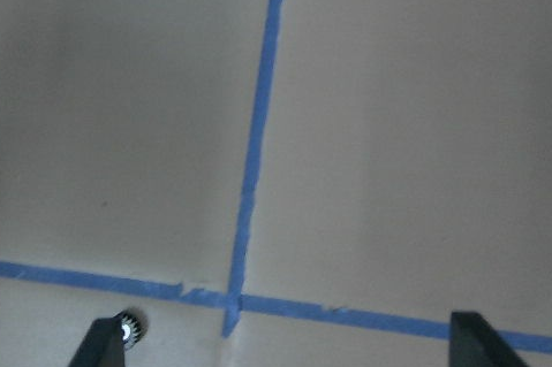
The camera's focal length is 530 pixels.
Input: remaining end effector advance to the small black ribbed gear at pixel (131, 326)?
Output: about 6.6in
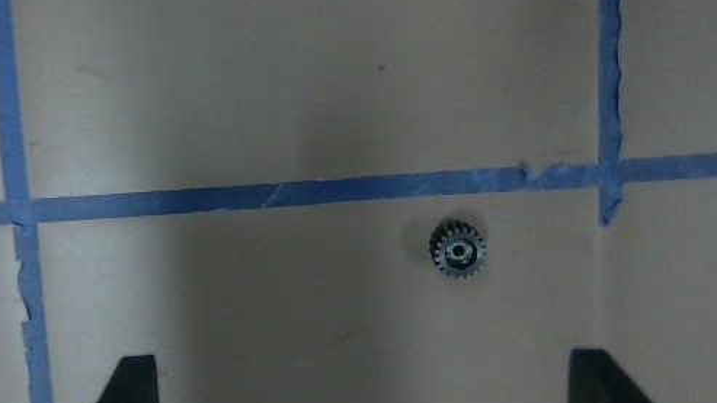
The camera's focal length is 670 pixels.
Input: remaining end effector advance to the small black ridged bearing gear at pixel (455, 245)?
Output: about 3.9in
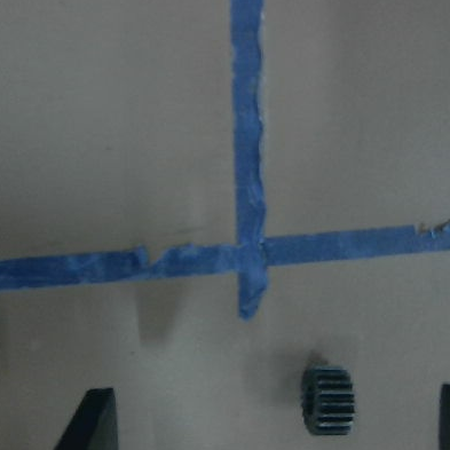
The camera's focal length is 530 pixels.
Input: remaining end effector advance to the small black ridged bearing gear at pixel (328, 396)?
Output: about 0.3in
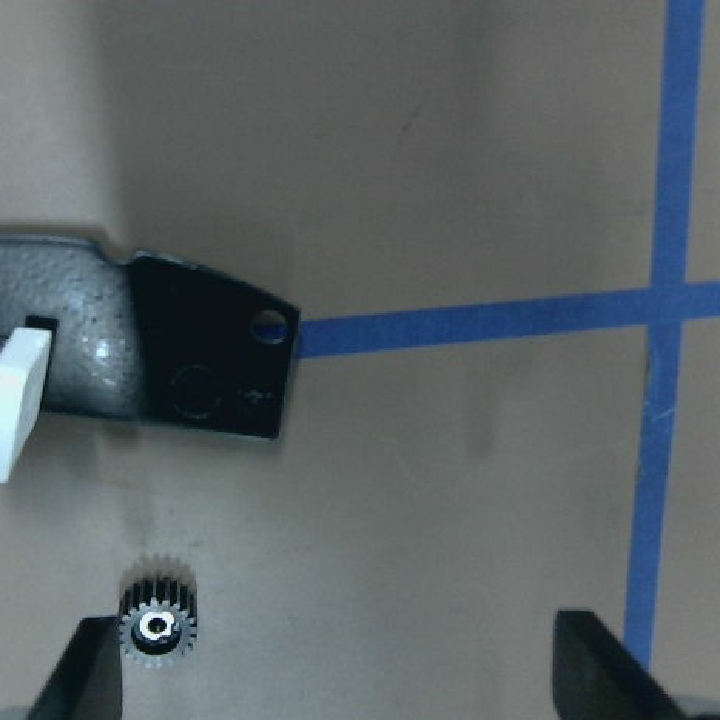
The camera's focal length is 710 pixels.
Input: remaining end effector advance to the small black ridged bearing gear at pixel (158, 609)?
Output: about 1.9in
